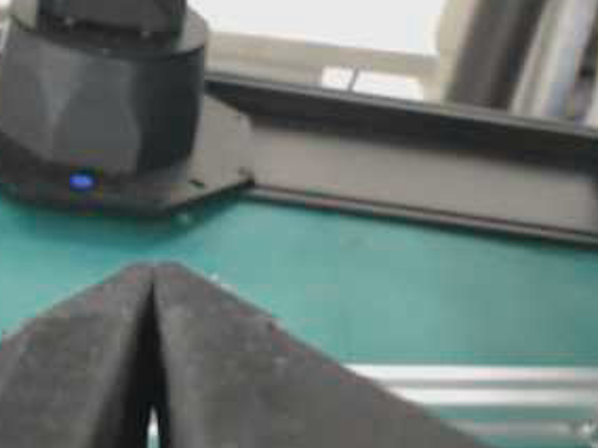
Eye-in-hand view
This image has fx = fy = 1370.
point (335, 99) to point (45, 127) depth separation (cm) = 19.0
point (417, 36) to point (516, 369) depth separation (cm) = 54.7
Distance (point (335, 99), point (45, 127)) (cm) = 25.1
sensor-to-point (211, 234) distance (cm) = 76.4
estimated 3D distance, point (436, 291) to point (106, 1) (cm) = 23.8
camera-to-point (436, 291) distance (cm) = 76.0
